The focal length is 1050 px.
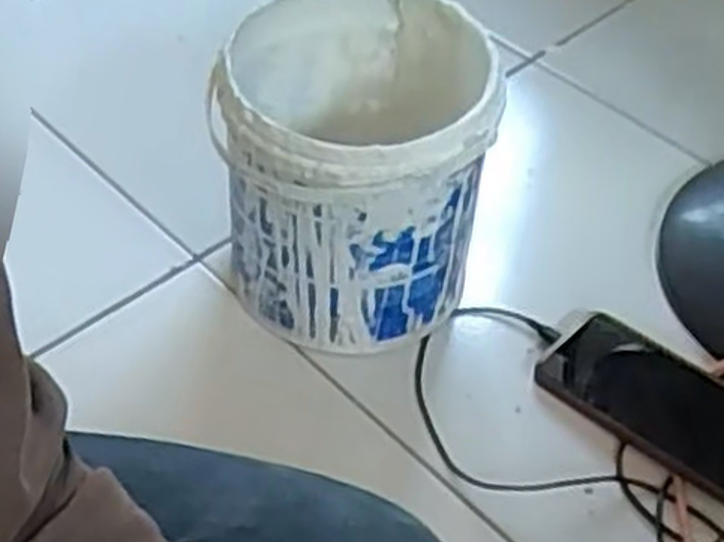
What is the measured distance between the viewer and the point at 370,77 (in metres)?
0.795

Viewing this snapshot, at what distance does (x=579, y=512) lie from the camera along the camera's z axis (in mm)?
681

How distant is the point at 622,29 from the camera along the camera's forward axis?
3.475 feet

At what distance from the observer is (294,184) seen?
0.628 meters

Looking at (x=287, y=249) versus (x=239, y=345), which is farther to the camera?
(x=239, y=345)

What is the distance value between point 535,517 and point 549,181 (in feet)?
1.091

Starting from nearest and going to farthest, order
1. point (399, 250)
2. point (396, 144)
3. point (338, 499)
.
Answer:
point (338, 499) < point (396, 144) < point (399, 250)

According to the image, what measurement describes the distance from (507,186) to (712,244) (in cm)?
16.8

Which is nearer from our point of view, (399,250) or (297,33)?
(399,250)

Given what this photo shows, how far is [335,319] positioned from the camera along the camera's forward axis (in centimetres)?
72.9

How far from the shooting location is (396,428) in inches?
28.51

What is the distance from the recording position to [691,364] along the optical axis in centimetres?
75.1

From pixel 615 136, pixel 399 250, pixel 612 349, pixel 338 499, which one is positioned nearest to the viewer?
pixel 338 499

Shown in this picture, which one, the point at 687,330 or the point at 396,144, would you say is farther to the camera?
the point at 687,330

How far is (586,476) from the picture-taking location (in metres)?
0.687

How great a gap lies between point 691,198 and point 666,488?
11.82 inches

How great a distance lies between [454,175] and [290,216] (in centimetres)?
10.6

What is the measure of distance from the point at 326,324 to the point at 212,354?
97 millimetres

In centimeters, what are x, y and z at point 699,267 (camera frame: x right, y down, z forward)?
(25.8, -0.3, 83.1)

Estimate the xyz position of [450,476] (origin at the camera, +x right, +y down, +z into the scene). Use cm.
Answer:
(5.8, 13.7, 70.2)

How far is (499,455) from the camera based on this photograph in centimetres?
71.0

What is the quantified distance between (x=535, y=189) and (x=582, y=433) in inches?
10.09

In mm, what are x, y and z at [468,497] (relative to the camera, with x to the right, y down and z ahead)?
(69, 148, 691)
